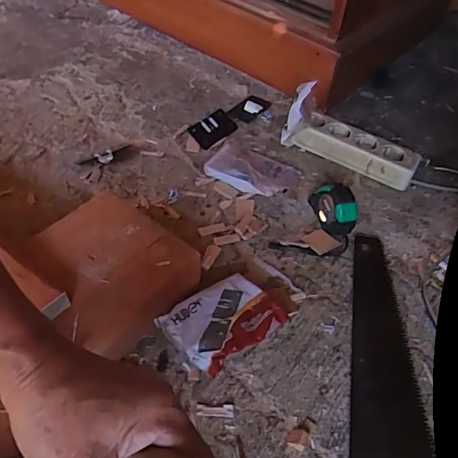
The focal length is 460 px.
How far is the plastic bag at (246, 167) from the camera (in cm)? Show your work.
Edge pixels: (214, 154), (287, 189)
Actual span ~ 12.2 cm
Apparent span = sqrt((287 - 214)**2 + (189 - 154)**2) = 81 px
Depth = focal length * actual span / apparent span = 460 * 12.2 / 81 = 69.3 cm
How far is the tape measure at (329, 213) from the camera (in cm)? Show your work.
Edge pixels: (333, 183), (333, 236)
Actual span ~ 7.4 cm
Apparent span = 236 - 183 = 53 px
Depth = focal length * actual span / apparent span = 460 * 7.4 / 53 = 64.2 cm
